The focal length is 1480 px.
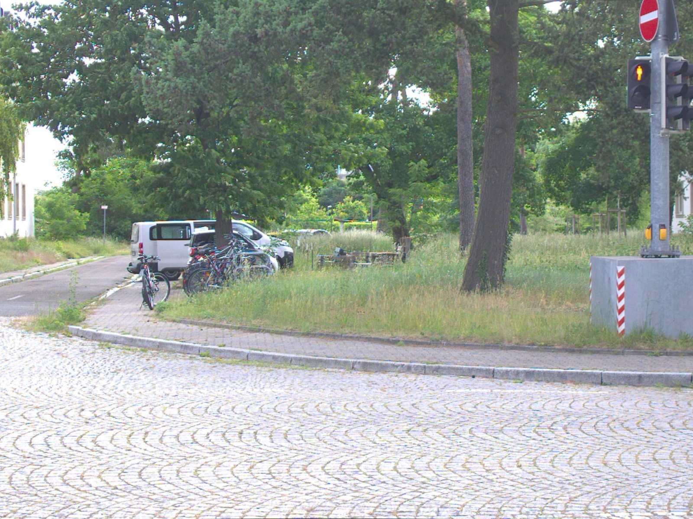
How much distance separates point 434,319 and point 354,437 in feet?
30.9

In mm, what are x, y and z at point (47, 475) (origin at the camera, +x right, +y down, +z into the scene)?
(-1836, 1319, 9082)

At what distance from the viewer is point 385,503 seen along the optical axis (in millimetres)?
8268

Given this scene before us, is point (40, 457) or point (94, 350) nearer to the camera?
point (40, 457)

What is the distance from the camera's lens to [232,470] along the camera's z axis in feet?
30.5

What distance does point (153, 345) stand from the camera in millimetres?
19891

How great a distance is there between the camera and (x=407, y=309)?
22.5 meters

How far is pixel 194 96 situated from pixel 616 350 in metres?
6.77

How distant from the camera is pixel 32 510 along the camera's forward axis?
26.6ft

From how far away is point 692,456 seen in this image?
9.77 m

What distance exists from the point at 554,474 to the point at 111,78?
29115 millimetres

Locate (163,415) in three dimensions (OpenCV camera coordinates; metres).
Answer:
(-1.48, 1.26, 11.99)

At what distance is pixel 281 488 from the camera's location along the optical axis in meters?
8.69

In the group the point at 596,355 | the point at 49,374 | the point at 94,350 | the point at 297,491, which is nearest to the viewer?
the point at 297,491

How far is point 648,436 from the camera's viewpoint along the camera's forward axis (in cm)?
1066

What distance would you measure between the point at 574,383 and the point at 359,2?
7719 mm

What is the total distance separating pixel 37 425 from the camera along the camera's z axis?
11.4 m

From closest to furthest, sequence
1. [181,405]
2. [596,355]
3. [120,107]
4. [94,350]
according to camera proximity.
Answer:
[181,405], [596,355], [94,350], [120,107]

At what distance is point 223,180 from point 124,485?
28.0 metres

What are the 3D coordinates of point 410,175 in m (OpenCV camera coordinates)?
(2.60, -3.40, 60.60)

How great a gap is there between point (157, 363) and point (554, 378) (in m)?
4.66

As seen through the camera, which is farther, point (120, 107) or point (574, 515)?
point (120, 107)

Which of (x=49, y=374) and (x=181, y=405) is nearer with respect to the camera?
(x=181, y=405)
